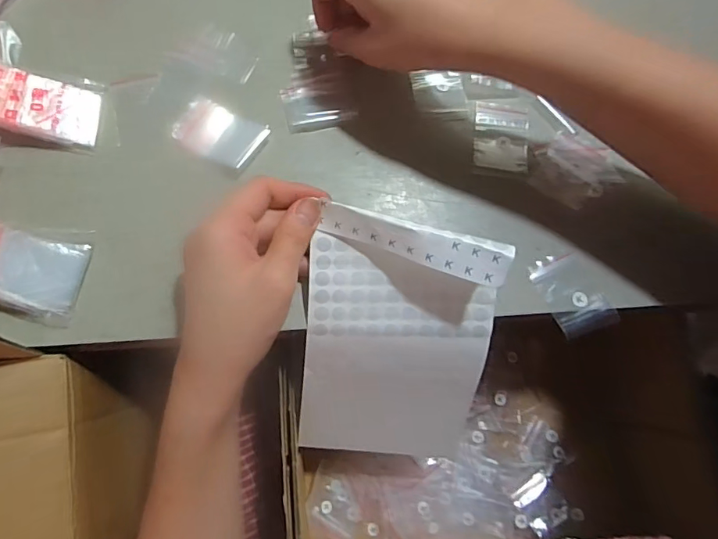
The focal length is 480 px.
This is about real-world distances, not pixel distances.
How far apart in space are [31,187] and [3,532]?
8.87 inches

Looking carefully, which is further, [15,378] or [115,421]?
[115,421]

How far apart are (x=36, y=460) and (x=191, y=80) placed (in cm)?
28.9

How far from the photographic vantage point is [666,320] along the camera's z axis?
0.405m

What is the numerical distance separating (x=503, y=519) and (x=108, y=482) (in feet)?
1.075

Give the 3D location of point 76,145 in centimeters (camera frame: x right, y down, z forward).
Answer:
(-21.0, -9.3, 31.7)

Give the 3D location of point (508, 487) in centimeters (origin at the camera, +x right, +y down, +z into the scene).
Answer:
(12.2, 18.5, 45.4)

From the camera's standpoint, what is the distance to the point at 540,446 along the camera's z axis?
0.467 metres

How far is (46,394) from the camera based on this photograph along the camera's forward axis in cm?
29.3

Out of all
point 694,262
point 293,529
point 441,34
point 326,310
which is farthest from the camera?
point 694,262

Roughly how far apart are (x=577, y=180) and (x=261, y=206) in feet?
0.758

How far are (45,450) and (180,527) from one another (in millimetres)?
102

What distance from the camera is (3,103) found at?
0.297m

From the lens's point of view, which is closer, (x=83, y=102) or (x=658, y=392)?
(x=83, y=102)

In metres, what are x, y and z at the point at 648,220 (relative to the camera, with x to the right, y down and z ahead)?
(0.223, -0.041, 0.420)

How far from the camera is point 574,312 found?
0.350m

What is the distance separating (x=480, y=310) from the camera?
33.9 cm

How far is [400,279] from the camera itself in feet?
1.064

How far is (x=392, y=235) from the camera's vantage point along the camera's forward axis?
0.302 meters

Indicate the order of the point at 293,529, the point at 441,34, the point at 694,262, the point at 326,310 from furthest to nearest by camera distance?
the point at 694,262, the point at 293,529, the point at 326,310, the point at 441,34

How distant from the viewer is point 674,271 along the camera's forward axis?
424 millimetres

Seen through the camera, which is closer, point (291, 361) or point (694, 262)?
point (291, 361)

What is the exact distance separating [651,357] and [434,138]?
24.1 cm
